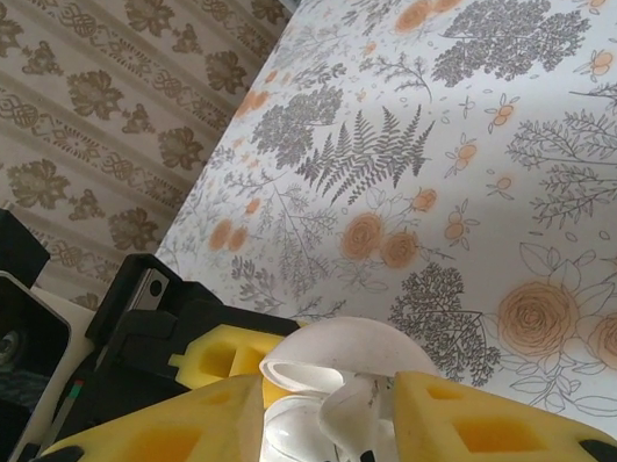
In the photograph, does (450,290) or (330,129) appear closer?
(450,290)

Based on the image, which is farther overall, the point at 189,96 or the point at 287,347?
the point at 189,96

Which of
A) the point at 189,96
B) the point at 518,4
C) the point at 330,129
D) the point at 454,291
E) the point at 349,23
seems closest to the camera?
the point at 454,291

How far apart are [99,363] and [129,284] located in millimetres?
28

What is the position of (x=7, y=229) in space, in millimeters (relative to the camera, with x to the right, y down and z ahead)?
(-73, 0, 111)

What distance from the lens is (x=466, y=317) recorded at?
10.14 inches

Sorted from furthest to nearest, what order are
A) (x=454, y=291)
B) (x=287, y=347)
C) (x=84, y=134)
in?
(x=84, y=134) → (x=454, y=291) → (x=287, y=347)

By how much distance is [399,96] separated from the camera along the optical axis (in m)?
0.39

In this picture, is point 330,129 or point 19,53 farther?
point 19,53

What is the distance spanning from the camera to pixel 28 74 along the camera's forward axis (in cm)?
57.6

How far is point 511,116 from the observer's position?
29.6cm

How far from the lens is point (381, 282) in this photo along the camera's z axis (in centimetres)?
31.5

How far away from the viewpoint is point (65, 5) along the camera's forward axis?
1.911 feet

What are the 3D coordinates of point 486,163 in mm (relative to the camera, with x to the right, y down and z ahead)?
(118, -45, 296)

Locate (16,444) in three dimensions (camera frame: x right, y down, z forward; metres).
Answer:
(-0.073, 0.054, 0.116)

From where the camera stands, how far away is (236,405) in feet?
0.25

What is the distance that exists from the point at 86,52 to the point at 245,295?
16.63 inches

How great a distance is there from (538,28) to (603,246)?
0.18m

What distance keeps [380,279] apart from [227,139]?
384mm

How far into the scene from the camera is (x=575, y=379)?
20.5 cm

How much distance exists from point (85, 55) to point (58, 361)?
0.60 metres

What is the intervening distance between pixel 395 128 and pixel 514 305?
0.19 m

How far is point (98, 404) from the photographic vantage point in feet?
0.44
